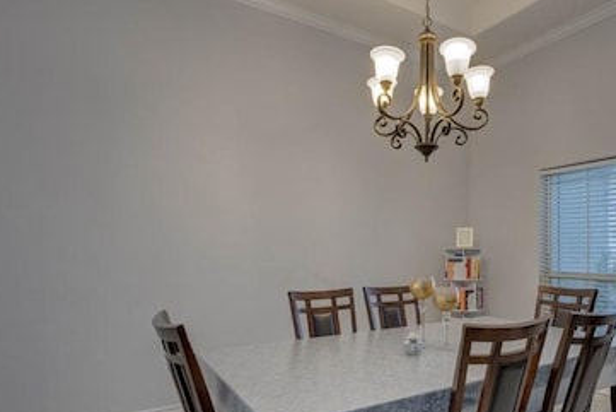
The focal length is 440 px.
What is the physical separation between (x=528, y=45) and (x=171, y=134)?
3.38 metres

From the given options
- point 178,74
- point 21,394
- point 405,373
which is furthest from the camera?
point 178,74

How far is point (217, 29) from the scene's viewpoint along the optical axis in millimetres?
3812

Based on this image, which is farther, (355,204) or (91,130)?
(355,204)

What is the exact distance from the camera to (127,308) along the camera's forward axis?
3.30 metres

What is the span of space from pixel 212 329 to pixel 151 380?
21.1 inches

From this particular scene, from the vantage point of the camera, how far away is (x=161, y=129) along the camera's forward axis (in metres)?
3.53

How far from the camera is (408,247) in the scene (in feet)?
14.5

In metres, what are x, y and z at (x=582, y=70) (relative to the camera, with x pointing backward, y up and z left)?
(-3.70, 1.19, -2.44)

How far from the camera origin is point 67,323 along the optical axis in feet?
10.3

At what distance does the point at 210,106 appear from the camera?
12.2 feet

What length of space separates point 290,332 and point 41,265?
1.79 metres

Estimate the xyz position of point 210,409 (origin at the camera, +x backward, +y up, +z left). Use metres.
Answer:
(-1.34, -0.62, 0.28)

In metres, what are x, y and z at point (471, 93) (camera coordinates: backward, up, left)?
(-2.39, 0.61, -0.91)

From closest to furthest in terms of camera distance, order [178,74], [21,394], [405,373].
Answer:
1. [405,373]
2. [21,394]
3. [178,74]

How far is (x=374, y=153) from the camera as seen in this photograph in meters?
4.35

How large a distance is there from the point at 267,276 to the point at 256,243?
282 mm

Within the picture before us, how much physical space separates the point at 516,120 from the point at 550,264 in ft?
4.90

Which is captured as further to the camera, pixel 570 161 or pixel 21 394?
pixel 570 161

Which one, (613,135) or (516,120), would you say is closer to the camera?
(613,135)

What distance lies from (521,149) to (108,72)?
3.56m

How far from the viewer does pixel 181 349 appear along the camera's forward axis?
1.35 m
